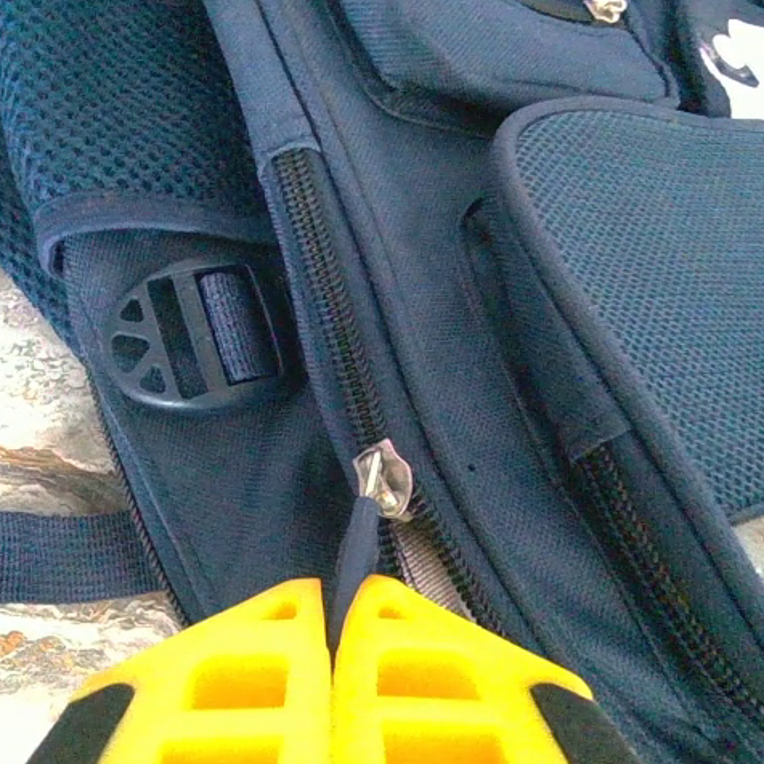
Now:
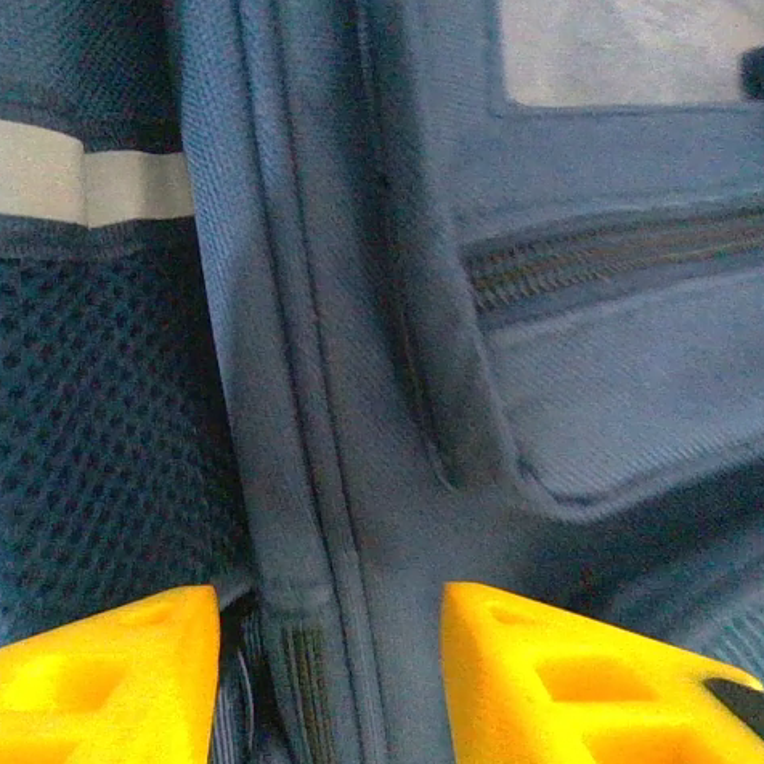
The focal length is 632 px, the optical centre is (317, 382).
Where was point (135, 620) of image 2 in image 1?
on the gripper
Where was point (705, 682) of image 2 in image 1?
on the gripper
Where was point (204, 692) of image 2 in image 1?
on the gripper
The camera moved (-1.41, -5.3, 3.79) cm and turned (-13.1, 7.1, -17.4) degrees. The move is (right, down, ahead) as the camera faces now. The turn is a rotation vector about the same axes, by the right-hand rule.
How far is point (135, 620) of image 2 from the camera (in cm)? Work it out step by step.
In image 1: it moves with the camera, so can't triangulate
Depth ≈ 7.9 cm
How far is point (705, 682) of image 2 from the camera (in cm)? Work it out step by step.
In image 1: it moves with the camera, so can't triangulate
Depth ≈ 6.2 cm
